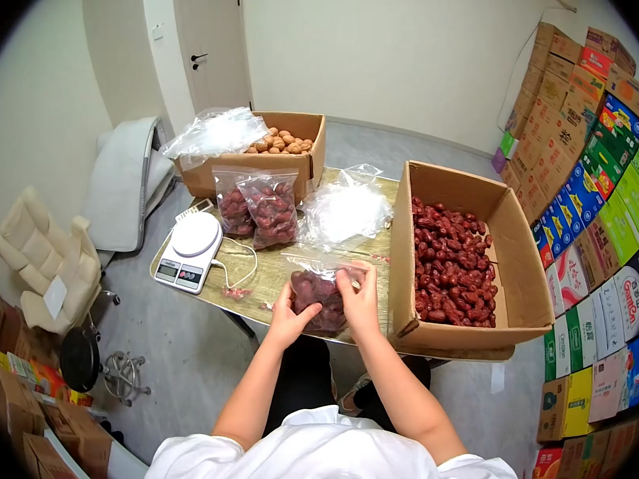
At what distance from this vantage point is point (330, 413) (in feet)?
1.486

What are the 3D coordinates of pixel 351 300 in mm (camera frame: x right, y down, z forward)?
(50, 95, 370)

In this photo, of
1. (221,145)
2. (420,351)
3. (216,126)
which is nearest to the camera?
(420,351)

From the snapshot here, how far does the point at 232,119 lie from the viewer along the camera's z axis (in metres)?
0.665

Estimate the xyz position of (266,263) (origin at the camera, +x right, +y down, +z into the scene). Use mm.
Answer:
(-129, 58, 582)

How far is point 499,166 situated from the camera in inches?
81.16

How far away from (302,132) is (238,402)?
74.0 cm

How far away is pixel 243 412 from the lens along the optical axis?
0.326 metres

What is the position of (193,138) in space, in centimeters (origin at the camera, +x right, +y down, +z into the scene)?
(-35.9, -28.7, 58.9)

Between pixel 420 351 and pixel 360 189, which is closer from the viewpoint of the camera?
pixel 420 351

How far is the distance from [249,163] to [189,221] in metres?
0.252

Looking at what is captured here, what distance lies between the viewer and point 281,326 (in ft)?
1.308

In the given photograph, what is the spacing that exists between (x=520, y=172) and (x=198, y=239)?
8.151 ft

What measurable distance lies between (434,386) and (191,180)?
4.402ft

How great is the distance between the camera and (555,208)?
113.2 cm

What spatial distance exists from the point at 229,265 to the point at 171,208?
1615 mm

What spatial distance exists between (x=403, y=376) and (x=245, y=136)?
0.673m

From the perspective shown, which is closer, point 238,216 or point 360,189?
point 238,216

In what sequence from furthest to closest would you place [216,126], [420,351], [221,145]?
[216,126] → [221,145] → [420,351]

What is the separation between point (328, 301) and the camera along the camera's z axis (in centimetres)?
42.4

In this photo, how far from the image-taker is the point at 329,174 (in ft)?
2.537

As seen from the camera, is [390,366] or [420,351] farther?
[420,351]

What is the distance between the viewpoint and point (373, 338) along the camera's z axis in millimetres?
346
